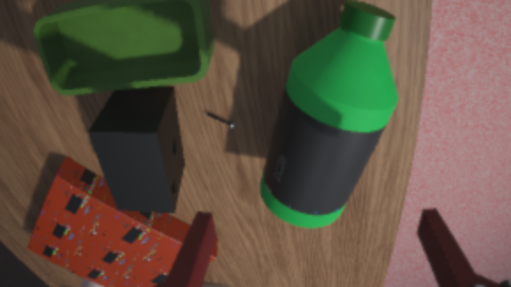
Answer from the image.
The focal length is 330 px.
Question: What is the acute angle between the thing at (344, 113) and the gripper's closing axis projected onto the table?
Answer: 75°

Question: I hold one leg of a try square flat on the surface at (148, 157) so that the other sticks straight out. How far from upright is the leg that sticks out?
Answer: 0°

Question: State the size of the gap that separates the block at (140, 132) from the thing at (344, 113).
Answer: 6.4 centimeters

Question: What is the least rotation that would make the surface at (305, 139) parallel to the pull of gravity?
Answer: 52°

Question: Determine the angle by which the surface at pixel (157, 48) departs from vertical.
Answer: 90°

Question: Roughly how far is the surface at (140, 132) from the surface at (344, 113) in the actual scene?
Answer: 12.0 centimeters

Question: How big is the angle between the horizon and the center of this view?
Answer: 51°

